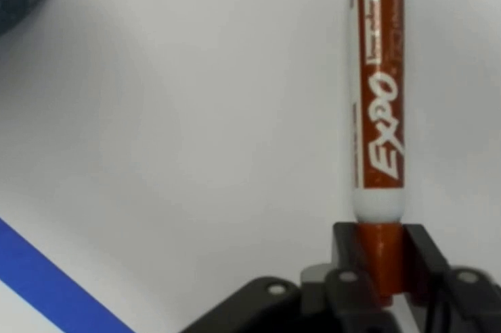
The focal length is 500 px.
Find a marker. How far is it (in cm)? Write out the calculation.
Position in the image: (383, 163)
Edges: (354, 130), (403, 130)
Size in the image = 403 - 354 = 49 px
True size ~ 1.5 cm
Distance from the camera = focal length * true size / size in the image = 500 * 1.5 / 49 = 15.3 cm
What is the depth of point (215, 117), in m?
0.188
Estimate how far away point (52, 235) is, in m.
0.206
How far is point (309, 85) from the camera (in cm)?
18.2
